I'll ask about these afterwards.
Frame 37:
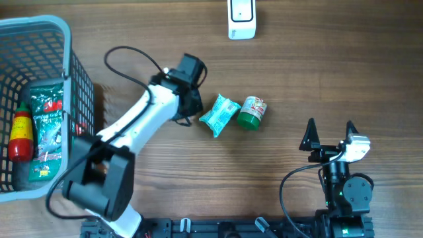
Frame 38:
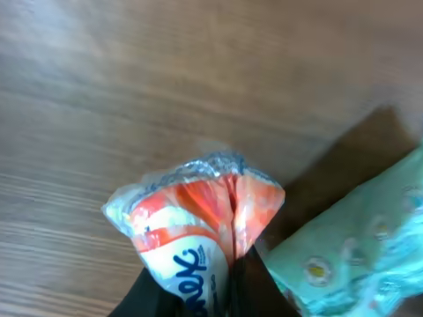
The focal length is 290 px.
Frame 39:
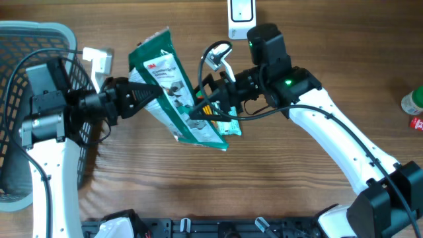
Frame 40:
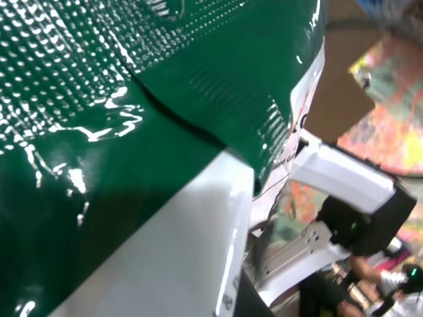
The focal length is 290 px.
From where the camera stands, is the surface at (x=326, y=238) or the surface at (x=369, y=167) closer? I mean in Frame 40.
The surface at (x=369, y=167).
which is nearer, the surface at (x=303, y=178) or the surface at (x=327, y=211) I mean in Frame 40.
The surface at (x=303, y=178) is closest.
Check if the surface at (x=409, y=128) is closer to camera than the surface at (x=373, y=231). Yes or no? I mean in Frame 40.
no
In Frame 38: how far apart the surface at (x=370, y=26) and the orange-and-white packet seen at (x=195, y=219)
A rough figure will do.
Around 14 cm, point to point.
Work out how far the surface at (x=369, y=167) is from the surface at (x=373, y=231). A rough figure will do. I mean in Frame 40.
I get 9 cm.
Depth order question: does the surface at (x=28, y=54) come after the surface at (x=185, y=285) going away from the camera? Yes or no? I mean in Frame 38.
yes
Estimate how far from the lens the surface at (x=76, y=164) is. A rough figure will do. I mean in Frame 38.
Estimated at 15 cm.
